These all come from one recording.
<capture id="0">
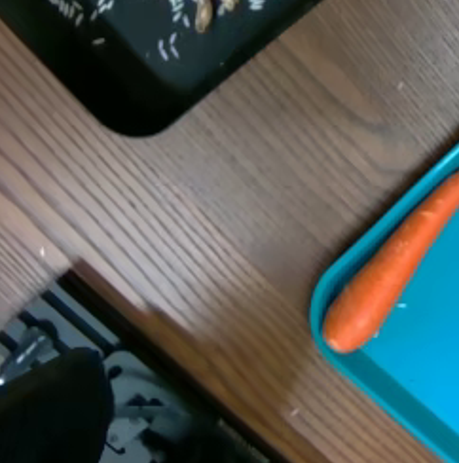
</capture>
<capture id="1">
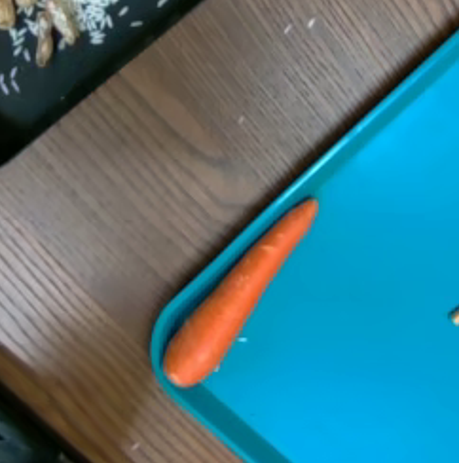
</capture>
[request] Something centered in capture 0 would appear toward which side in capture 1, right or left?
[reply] left
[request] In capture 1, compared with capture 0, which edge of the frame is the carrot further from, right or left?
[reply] right
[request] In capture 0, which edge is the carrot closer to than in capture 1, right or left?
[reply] right
